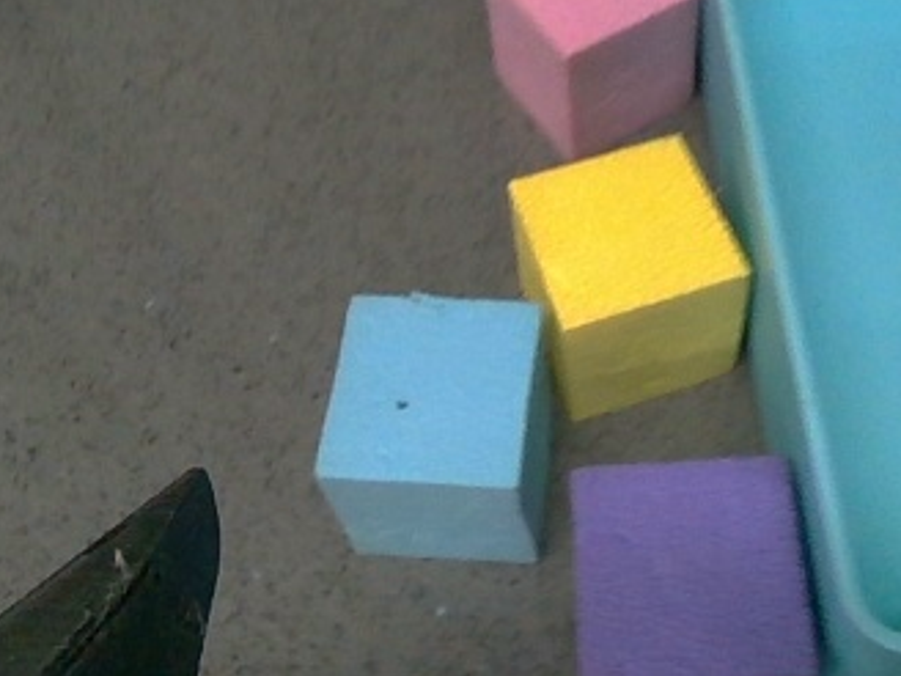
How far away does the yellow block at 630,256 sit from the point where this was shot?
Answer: 331 millimetres
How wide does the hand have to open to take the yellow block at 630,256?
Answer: 62 millimetres
